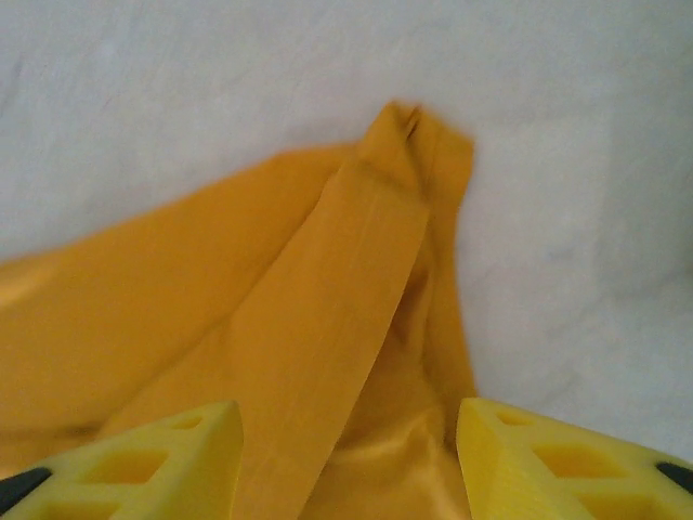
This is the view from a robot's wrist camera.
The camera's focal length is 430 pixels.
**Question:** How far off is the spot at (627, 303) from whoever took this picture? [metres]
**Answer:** About 0.175 m from the camera.

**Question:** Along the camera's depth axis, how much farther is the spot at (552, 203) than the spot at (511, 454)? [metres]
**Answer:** Estimated 0.109 m.

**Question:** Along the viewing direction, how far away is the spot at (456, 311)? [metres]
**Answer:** Close to 0.188 m.

